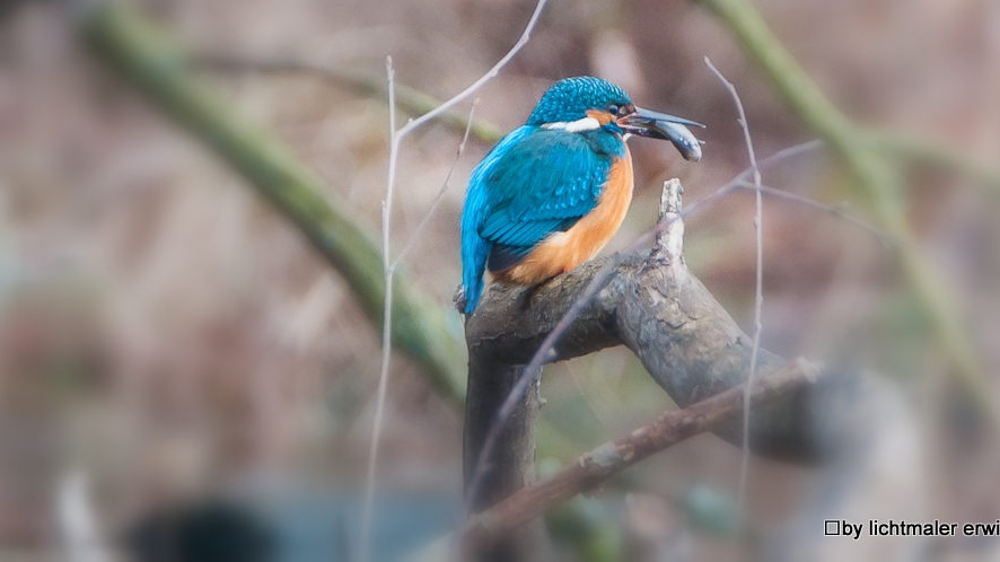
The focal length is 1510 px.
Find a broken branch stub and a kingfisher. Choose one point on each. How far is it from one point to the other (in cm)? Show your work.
Broken branch stub: pixel (663, 339), depth ≈ 64.5 cm
Kingfisher: pixel (559, 185), depth ≈ 75.4 cm
Difference across the image ≈ 8.0 cm
Depth difference = 75.4 − 64.5 = 10.9 cm
Distance = √(difference across the image² + depth difference²) = √(8.0² + 10.9²) = 13.5 cm
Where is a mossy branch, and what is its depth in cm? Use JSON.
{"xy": [281, 186], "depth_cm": 92.3}
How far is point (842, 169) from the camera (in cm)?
92.2
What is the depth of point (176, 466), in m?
0.904
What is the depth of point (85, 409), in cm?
91.2
